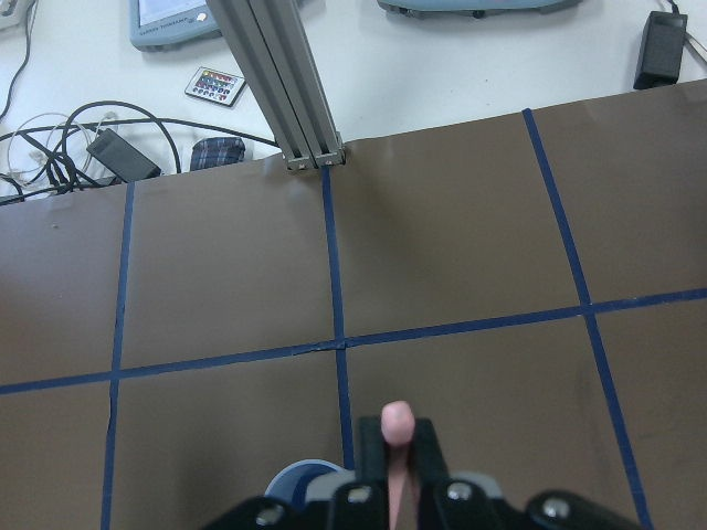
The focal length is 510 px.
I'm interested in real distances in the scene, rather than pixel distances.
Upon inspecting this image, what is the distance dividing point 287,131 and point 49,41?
0.623m

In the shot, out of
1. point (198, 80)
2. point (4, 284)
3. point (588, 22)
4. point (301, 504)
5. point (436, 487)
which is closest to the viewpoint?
point (436, 487)

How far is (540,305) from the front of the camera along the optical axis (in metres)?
0.499

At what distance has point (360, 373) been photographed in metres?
0.502

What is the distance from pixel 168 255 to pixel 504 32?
1.802 ft

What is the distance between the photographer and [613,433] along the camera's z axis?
0.448 meters

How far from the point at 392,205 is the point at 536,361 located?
8.63 inches

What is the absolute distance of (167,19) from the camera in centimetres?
80.5

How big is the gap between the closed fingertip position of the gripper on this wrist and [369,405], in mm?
339

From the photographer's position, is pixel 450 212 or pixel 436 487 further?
pixel 450 212

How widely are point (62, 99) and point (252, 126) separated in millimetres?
339

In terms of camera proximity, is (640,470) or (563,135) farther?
(563,135)

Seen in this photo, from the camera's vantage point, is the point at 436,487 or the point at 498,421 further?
the point at 498,421

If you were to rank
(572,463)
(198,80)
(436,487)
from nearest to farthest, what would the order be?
(436,487) → (572,463) → (198,80)

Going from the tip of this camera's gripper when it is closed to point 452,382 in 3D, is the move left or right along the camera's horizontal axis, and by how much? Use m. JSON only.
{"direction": "right", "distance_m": 0.077}

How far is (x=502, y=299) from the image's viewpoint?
507 mm

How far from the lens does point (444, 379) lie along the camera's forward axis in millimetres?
488

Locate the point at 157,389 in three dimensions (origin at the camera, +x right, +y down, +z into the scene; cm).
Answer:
(-21.0, 13.2, 53.0)

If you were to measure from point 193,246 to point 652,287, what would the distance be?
482mm

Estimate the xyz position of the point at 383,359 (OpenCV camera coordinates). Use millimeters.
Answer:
(23, 96, 504)

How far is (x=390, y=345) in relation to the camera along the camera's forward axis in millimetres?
508

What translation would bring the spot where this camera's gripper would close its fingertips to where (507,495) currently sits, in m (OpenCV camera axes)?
(0.117, 0.143, 0.284)

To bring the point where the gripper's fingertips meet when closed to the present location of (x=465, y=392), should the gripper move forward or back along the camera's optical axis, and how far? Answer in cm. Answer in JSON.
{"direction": "forward", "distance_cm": 32.0}

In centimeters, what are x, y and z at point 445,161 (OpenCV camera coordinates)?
(9.6, -11.2, 57.4)

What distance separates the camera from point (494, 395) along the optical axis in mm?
475

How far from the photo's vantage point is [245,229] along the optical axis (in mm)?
583

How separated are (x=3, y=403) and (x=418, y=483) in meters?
0.588
